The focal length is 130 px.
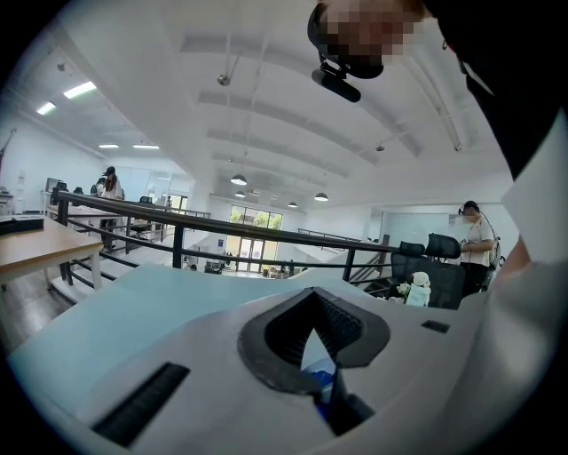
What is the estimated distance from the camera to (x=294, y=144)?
3846mm

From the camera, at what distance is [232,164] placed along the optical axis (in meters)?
5.28

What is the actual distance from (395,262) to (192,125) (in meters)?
4.92

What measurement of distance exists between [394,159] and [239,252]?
7235mm

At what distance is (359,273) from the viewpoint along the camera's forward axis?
314.9cm

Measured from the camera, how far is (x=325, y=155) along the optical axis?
4.14 meters

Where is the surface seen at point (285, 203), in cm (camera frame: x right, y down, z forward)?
(18.9, -99.5, 667.4)

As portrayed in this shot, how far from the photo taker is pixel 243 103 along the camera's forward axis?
7.942 ft

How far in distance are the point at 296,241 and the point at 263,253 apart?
5608 mm

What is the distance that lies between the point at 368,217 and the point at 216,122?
577.5 cm

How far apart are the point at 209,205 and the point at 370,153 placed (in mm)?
6748

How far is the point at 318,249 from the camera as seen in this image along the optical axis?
18.651ft

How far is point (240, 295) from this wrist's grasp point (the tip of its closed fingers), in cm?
47.1

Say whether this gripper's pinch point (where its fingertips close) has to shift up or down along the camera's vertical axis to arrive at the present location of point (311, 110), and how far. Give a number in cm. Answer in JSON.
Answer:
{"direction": "up", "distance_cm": 265.6}

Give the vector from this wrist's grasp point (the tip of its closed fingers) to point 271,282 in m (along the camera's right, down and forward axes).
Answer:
(-0.063, 0.255, 0.556)

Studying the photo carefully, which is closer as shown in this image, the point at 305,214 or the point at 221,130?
the point at 221,130

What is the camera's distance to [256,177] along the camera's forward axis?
19.363 ft

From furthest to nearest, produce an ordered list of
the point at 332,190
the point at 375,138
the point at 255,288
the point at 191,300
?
the point at 332,190, the point at 375,138, the point at 255,288, the point at 191,300

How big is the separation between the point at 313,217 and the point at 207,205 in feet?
16.82

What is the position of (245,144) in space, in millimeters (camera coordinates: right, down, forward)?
(-1159, -2541, 3835)

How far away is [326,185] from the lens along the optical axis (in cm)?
583.8

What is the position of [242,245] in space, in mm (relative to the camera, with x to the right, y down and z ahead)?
(-1885, 1075, 6274)

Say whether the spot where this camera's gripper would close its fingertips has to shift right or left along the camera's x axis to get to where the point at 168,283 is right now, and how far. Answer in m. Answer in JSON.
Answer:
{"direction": "left", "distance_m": 0.455}

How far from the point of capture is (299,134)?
3.35 meters

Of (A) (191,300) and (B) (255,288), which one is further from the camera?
(B) (255,288)

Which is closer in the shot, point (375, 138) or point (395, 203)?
point (375, 138)

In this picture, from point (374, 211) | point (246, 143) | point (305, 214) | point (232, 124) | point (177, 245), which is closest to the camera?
point (177, 245)
